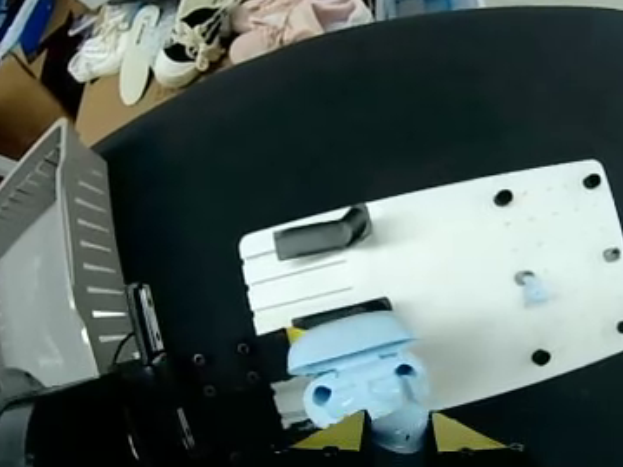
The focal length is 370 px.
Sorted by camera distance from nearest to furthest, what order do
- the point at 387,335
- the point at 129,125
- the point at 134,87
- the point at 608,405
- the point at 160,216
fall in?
the point at 387,335
the point at 608,405
the point at 160,216
the point at 129,125
the point at 134,87

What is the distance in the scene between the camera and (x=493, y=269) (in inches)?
9.19

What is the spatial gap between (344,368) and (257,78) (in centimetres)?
27.8

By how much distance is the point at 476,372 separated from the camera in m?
0.225

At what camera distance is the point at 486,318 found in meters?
0.229

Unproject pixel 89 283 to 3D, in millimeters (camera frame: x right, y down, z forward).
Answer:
(-187, 34, 262)

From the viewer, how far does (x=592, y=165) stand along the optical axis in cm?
22.6

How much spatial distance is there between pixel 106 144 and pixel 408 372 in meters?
0.386

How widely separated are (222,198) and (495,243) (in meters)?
0.219

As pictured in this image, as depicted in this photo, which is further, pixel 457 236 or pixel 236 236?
pixel 236 236

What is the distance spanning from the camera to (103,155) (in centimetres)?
35.5

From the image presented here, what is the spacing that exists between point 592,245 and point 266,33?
553 millimetres

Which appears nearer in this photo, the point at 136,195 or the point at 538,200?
the point at 538,200

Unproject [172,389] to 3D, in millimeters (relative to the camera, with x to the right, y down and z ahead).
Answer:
(-61, 61, 135)

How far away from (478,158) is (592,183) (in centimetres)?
9.5

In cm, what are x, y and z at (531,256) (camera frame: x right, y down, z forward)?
(15.7, 1.4, 22.8)

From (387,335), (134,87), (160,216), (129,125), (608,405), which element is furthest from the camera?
(134,87)

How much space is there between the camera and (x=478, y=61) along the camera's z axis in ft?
0.894

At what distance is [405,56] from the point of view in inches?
11.36

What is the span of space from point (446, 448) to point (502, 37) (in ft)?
1.112

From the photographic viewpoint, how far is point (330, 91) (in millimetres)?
298

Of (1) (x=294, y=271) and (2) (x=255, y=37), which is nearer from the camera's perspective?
(1) (x=294, y=271)

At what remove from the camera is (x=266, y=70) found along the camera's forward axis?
31.9 cm
